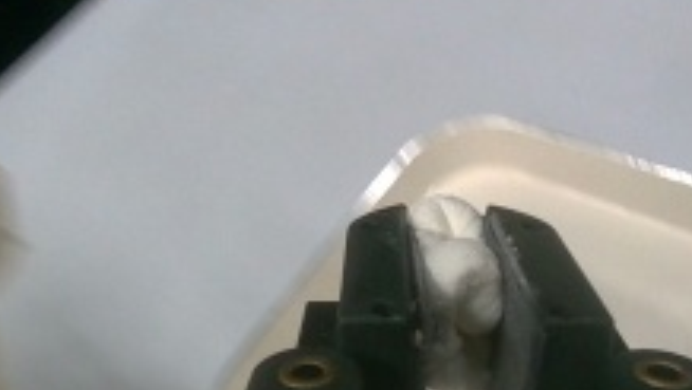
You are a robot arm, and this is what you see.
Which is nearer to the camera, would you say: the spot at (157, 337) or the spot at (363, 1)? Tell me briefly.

Going with the spot at (157, 337).

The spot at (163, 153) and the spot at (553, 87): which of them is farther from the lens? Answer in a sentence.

The spot at (163, 153) is the farther one.

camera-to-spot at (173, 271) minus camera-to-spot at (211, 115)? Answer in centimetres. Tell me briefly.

Estimated -5.5cm.

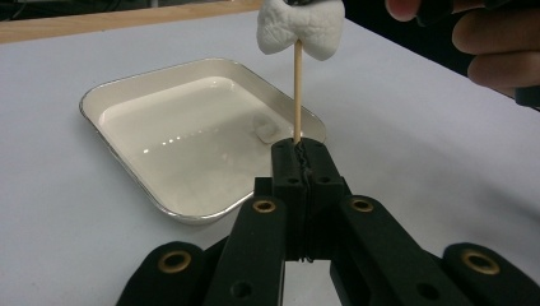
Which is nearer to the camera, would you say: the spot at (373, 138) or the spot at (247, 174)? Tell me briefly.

Going with the spot at (247, 174).

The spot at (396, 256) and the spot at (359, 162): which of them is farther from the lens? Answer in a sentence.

The spot at (359, 162) is the farther one.

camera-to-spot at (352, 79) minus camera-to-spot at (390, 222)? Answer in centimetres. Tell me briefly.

Estimated 28.5cm.

